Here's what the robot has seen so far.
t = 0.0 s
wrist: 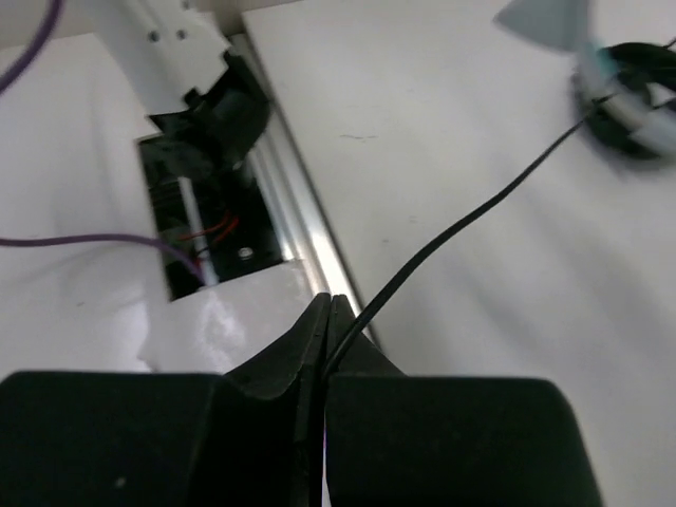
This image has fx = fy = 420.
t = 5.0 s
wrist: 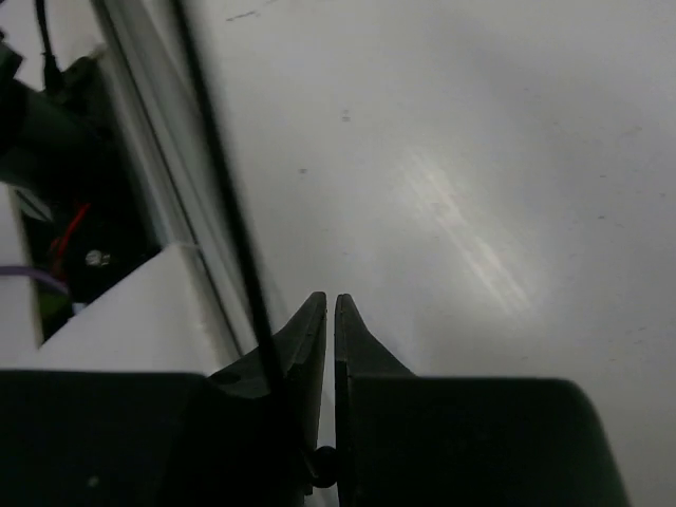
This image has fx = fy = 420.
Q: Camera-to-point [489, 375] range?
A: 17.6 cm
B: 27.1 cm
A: A
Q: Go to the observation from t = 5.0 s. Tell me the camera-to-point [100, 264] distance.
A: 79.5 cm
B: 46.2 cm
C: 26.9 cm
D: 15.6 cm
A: C
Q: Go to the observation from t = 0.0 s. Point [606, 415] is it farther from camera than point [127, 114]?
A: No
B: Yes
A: A
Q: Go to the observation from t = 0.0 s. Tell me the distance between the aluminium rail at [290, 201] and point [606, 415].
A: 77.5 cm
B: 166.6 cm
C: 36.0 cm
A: C
